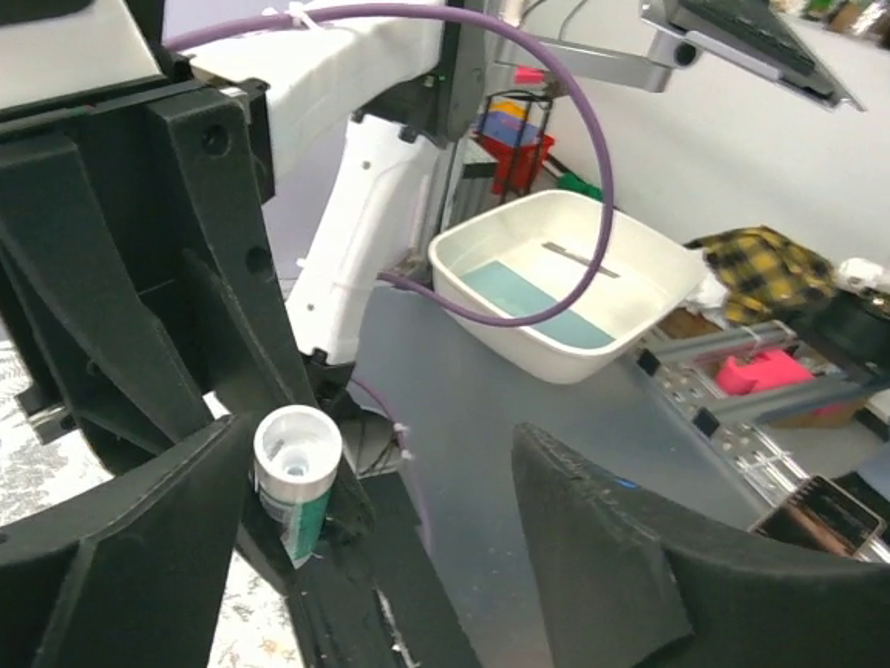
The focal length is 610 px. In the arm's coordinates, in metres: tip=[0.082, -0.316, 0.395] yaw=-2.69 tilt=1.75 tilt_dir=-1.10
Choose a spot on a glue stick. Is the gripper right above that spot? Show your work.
Glue stick: pixel (297, 441)
Where the gripper would land: (367, 498)
Offset right in the picture: about -0.020 m
Offset up in the picture: about -0.006 m, ignoring height (the point only appears above the landing spot because of the viewpoint)
Picture right, in the arm's axes = (cos(yaw), sin(yaw)) = (cos(-2.69), sin(-2.69)) = (-0.900, -0.436)
Picture up, in the arm's axes = (-sin(yaw), cos(yaw)) = (0.436, -0.900)
Move = offset right * picture right + offset up * picture up = -0.020 * (-0.900, -0.436) + (-0.006) * (0.436, -0.900) = (0.015, 0.014) m
Target = tip + move = (0.082, -0.316) + (0.015, 0.014) = (0.097, -0.302) m
Length of the move = sqrt(0.015^2 + 0.014^2) = 0.021 m
Lined up (within 0.02 m)? 0.021 >= 0.02, so no
